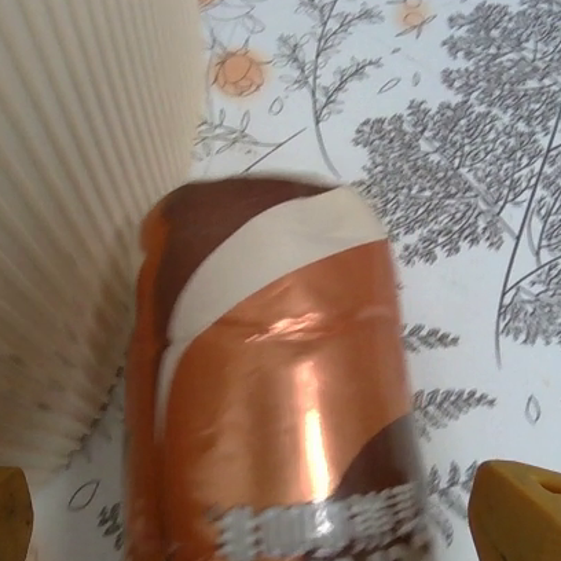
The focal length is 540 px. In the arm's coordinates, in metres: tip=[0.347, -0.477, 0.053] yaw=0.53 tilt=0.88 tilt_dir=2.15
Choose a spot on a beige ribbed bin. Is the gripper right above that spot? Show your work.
Beige ribbed bin: at (2, 112)
Going straight down, the gripper lands at: (249, 491)
Error right in the image ≈ -0.030 m
Error up in the image ≈ 0.045 m
Image right, in the arm's axes = (cos(yaw), sin(yaw)) = (cos(0.53), sin(0.53)) = (0.863, 0.506)
Image up, in the arm's axes = (-sin(yaw), cos(yaw)) = (-0.506, 0.863)
Move = error right · image right + error up · image up = -0.030 · (0.863, 0.506) + 0.045 · (-0.506, 0.863) = (-0.049, 0.024) m
New position = tip + move = (0.347, -0.477) + (-0.049, 0.024) = (0.298, -0.453) m
Distance to move = √((-0.049)² + 0.024²) = 0.055 m
Lined up (within 0.02 m)? 0.055 ≥ 0.02, so no
